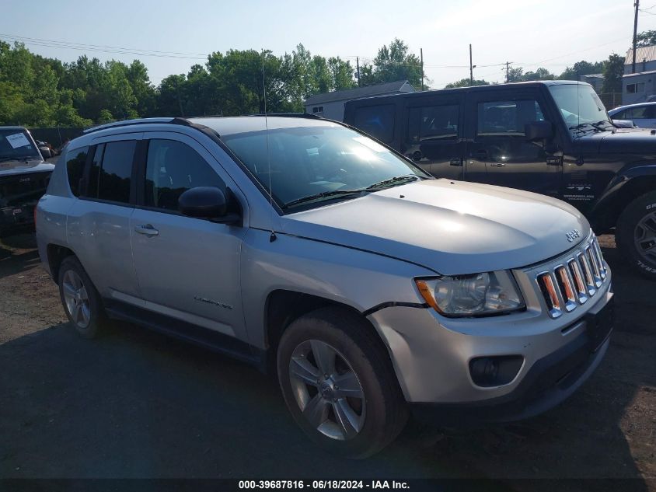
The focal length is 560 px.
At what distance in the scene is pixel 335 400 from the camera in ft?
9.69

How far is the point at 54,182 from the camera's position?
524cm

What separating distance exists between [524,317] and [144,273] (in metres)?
2.63

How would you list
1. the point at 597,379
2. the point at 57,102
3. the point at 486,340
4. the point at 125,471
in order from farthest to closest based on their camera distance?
the point at 57,102, the point at 597,379, the point at 125,471, the point at 486,340

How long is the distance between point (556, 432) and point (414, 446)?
0.80 metres

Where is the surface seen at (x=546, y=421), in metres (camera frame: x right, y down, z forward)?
(1.26, 1.02, 3.24)

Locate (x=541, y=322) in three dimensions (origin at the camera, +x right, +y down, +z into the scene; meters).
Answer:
(0.98, 0.35, 2.57)

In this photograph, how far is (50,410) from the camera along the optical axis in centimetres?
384

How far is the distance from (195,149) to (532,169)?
13.8 ft

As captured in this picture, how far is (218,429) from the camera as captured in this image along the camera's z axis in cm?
343

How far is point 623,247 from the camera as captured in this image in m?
5.82

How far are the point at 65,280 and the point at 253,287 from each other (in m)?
2.85

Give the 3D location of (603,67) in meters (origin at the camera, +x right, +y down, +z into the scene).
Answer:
(31.67, -20.55, 64.46)

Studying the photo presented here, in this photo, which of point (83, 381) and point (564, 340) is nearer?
point (564, 340)

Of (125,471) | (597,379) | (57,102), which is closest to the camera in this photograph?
(125,471)

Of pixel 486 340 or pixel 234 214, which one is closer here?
pixel 486 340

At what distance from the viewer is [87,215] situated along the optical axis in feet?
15.0

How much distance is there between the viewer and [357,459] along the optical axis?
2969 mm

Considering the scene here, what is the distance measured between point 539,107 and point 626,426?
420 cm

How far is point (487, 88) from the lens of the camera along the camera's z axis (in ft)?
22.0

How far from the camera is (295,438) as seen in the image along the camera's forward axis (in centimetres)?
328

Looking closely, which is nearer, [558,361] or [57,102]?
[558,361]

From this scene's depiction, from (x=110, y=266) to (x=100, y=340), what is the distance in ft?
3.42
